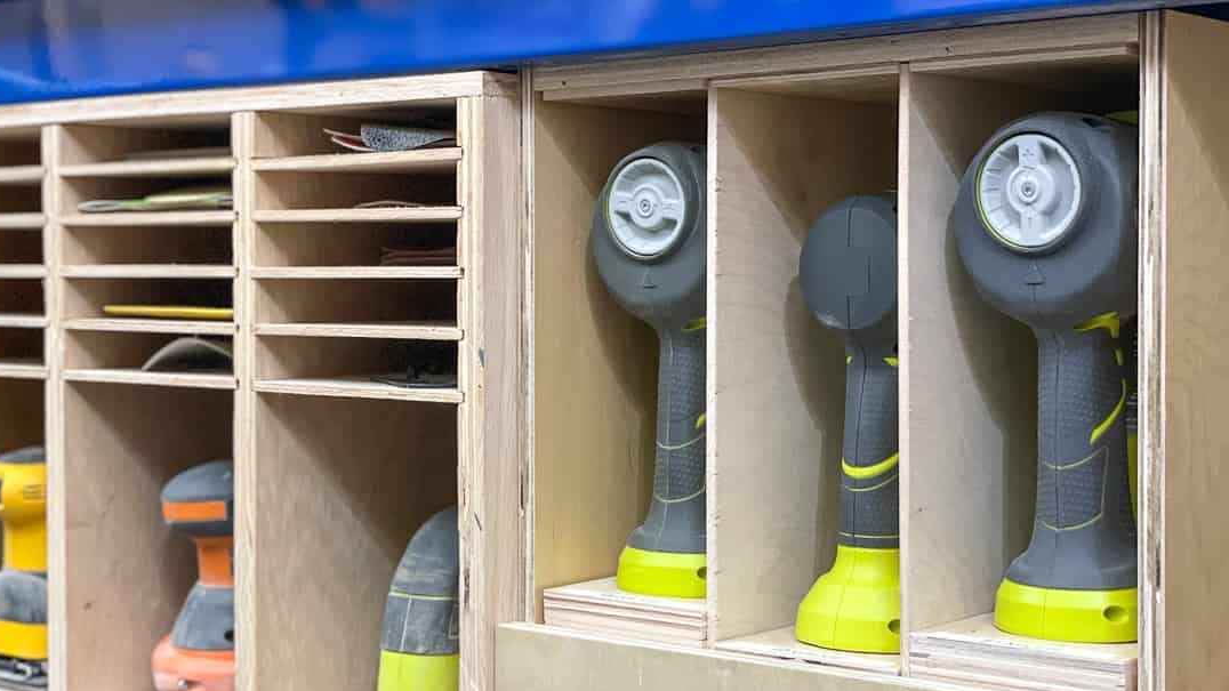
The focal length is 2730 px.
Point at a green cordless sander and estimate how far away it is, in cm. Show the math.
Location: (1085, 356)
Edges: (1049, 114), (1085, 640)
Size in pixels = sqrt((1085 - 1049)**2 + (640 - 114)**2) = 527 px
Actual size ~ 24.7 cm
Depth = focal length * actual size / size in pixels = 2730 * 24.7 / 527 = 128.0 cm
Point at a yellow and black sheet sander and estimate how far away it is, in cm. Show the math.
Location: (15, 585)
Edges: (3, 684), (21, 448)
Size in pixels = sqrt((21 - 3)**2 + (684 - 448)**2) = 237 px
Actual size ~ 14.7 cm
Depth = focal length * actual size / size in pixels = 2730 * 14.7 / 237 = 169.3 cm
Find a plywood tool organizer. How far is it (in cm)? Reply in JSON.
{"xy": [268, 412], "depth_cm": 151.5}
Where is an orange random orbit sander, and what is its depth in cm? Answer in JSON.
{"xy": [206, 605], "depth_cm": 162.2}
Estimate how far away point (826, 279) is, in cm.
132.9
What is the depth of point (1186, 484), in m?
1.245
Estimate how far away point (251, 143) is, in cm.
148.7
